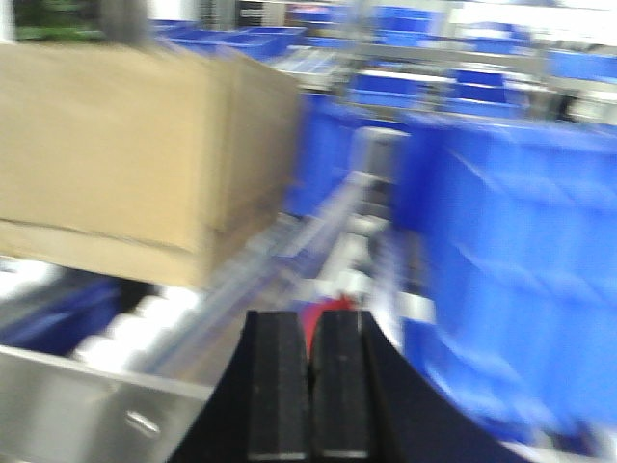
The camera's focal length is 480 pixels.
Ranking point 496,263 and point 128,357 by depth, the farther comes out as point 128,357.
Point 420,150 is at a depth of 25.8 in.
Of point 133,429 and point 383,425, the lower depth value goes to point 383,425.
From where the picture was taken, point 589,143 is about 9.5 in away.
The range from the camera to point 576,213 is 9.7 in.
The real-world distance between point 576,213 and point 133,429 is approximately 10.5 in.
